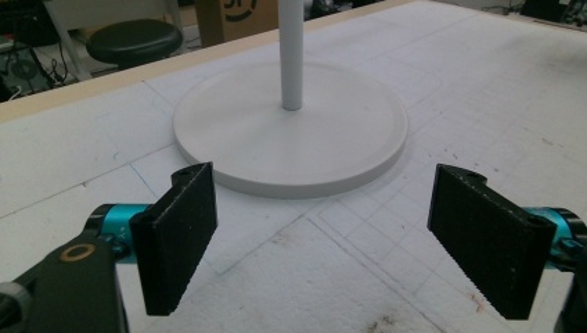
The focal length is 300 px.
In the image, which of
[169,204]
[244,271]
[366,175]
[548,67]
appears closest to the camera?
[169,204]

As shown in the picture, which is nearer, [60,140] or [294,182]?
[294,182]

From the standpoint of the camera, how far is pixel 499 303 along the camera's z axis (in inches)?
2.87

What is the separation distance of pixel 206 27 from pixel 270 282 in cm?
181.0

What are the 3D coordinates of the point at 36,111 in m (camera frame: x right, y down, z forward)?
(-0.252, -0.054, 0.292)

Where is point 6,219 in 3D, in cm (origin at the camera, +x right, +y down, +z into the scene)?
(-18.4, 3.4, 19.1)

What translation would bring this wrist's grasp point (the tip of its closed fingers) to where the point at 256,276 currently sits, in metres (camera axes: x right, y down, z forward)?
(-0.030, 0.053, 0.051)

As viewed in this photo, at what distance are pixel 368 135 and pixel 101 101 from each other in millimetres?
268

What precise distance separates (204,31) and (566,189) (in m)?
1.86

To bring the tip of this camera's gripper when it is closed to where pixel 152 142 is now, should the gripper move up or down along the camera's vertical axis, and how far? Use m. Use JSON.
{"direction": "up", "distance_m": 0.028}

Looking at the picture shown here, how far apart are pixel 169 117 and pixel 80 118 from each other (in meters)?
0.08

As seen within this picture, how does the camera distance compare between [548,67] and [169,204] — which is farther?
[548,67]

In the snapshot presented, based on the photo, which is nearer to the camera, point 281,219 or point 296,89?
point 281,219

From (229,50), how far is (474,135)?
0.33 metres

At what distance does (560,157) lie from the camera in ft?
0.82

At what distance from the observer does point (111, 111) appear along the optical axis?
0.29 m

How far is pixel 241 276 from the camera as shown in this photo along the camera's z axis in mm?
164

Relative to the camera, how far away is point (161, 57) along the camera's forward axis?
1.03 metres

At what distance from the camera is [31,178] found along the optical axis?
0.22 metres

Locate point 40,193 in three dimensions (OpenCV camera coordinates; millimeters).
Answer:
(-178, 19, 209)

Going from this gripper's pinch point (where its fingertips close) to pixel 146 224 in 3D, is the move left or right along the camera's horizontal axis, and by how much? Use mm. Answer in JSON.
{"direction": "left", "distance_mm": 43}

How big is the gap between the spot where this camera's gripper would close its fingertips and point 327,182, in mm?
95

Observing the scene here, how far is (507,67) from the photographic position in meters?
0.39

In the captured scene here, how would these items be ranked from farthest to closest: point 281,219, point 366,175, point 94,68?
point 94,68, point 366,175, point 281,219

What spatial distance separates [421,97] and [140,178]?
28.4 centimetres

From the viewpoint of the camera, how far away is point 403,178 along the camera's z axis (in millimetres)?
227

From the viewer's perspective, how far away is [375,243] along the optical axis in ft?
0.60
